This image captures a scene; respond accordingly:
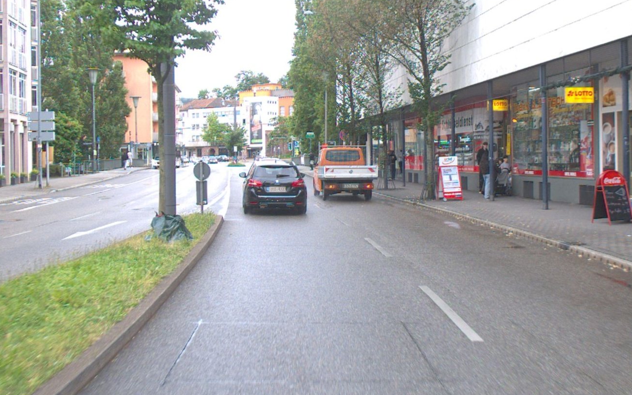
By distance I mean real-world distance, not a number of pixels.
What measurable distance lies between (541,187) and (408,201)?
15.1 ft

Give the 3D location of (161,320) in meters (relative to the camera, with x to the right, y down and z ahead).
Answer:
(-1.48, 1.12, 7.63)

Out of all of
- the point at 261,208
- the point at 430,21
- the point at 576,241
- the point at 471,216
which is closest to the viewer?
the point at 576,241

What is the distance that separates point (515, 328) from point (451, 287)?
2.24m

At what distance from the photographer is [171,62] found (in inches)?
520

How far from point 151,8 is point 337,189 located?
619 inches

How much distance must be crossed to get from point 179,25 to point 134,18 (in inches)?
58.2

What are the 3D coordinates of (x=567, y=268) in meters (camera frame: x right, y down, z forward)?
(3.64, 0.98, 11.35)

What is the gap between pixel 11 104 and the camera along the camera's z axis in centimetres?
4730

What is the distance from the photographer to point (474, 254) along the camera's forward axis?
515 inches

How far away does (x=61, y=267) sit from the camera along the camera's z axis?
9.48 metres

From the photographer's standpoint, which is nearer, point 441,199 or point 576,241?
point 576,241

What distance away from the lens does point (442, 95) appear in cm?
2809

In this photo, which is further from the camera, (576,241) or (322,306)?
(576,241)

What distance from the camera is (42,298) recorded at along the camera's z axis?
7444mm

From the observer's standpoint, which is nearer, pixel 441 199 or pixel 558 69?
pixel 558 69

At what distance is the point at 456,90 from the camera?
28932 millimetres

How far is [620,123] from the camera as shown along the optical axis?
2003cm

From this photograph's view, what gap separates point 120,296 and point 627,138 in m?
12.4

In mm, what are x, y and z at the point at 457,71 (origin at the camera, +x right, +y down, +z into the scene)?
(5207, -4442, 28736)

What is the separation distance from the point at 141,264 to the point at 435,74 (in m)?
23.6

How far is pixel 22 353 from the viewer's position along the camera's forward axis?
540 centimetres

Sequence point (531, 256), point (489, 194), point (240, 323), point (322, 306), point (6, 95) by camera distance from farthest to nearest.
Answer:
point (6, 95) > point (489, 194) > point (531, 256) > point (322, 306) > point (240, 323)
